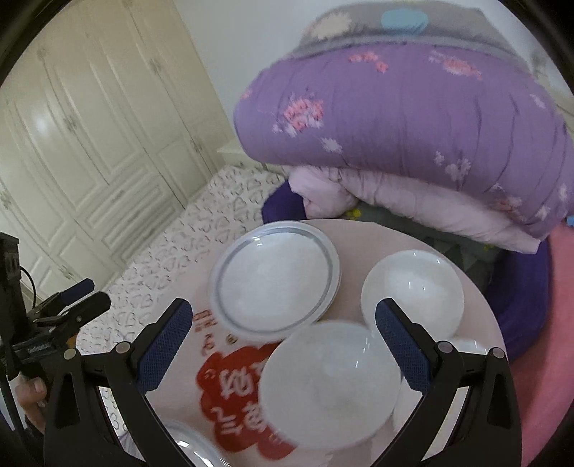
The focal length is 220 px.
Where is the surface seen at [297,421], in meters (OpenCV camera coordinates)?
(0.013, 0.163, 0.143)

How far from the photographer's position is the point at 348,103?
1.207ft

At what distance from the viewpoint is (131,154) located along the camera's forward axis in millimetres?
1250

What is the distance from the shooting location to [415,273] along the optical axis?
21.2 centimetres

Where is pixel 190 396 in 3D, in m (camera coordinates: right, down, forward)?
(-0.127, 0.221, 0.225)

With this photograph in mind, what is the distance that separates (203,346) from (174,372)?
0.07m

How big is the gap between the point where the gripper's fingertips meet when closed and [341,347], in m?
0.10

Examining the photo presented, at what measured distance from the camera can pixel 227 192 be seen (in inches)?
50.99

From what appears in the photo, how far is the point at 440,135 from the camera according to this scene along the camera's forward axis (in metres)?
0.28

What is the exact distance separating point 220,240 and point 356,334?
0.95 meters

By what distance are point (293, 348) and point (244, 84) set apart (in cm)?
165.1

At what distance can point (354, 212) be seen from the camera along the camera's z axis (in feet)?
2.22

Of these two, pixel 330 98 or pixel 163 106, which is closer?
pixel 330 98

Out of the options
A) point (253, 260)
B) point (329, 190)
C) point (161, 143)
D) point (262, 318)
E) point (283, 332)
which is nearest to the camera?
point (283, 332)

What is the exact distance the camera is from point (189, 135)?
151.6cm

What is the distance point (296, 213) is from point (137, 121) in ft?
4.74

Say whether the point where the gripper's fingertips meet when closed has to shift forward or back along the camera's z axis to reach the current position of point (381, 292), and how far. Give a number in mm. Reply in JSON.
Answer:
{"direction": "forward", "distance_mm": 83}

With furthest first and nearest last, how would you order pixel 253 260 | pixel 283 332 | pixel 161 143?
pixel 161 143, pixel 253 260, pixel 283 332

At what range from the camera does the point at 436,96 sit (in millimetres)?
257

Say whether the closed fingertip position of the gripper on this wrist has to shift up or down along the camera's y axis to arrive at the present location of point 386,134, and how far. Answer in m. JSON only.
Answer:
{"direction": "up", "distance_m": 0.223}

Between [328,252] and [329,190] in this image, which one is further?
[329,190]

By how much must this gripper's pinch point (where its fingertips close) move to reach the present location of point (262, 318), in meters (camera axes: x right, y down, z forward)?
(-0.028, 0.076, 0.154)

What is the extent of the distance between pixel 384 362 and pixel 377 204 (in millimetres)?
485

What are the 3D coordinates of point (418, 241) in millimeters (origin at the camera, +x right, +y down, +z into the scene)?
(200, 9, 281)

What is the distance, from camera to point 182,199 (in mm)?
1655

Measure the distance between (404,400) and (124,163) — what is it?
180.5 cm
